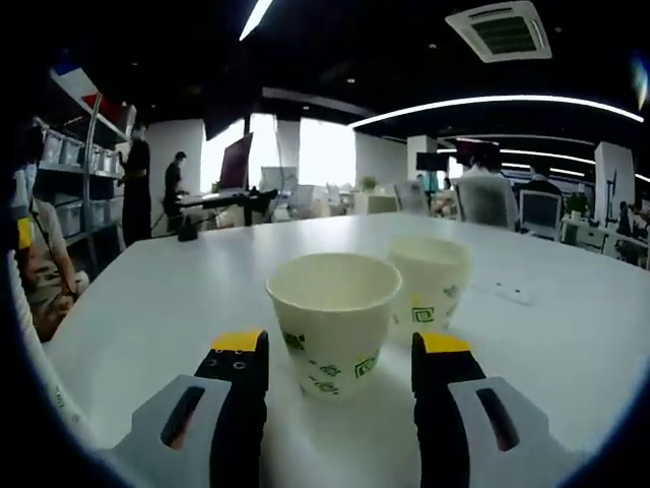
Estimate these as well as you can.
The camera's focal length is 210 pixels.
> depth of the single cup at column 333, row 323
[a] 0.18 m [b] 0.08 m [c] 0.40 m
b
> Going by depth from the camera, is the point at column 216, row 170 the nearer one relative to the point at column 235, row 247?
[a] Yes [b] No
b
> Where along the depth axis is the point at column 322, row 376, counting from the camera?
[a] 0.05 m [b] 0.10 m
b
